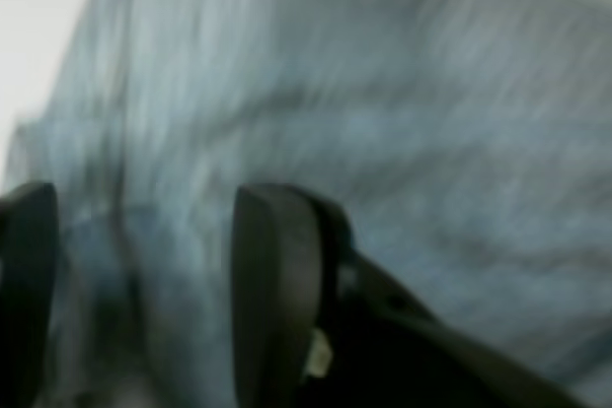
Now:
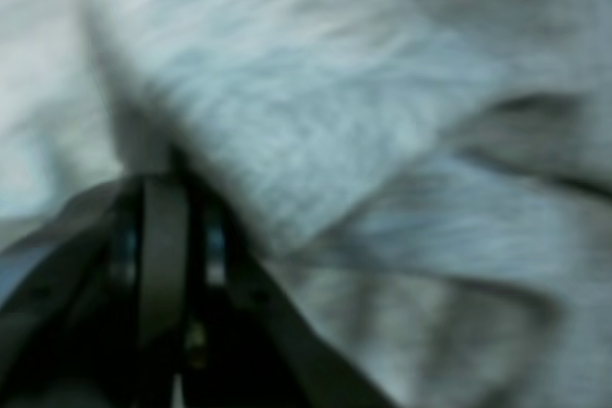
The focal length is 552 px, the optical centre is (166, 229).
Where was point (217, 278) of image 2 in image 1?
on the gripper
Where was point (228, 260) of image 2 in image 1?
on the gripper
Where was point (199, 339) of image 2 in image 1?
on the gripper
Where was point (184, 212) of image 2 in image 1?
on the gripper
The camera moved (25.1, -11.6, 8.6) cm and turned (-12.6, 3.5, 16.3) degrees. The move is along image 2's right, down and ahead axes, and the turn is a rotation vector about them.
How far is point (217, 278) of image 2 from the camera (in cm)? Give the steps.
Same point in image 1: it moves with the camera, so can't triangulate
Depth by eye ≈ 9.2 cm
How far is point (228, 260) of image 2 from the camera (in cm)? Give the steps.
Same point in image 1: it moves with the camera, so can't triangulate
Depth by eye ≈ 9.7 cm
